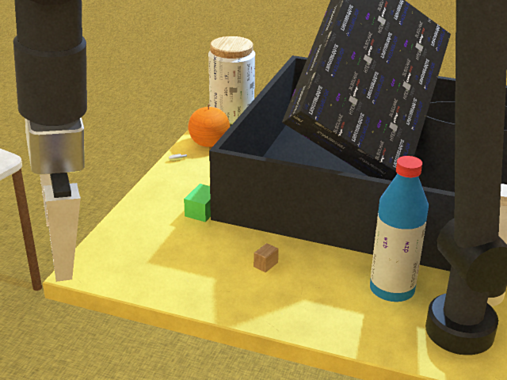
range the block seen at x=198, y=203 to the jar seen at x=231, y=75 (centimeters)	33.3
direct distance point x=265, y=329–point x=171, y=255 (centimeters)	20.2
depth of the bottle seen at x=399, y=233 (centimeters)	91.4
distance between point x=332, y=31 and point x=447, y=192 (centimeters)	28.3
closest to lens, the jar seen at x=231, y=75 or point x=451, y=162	point x=451, y=162
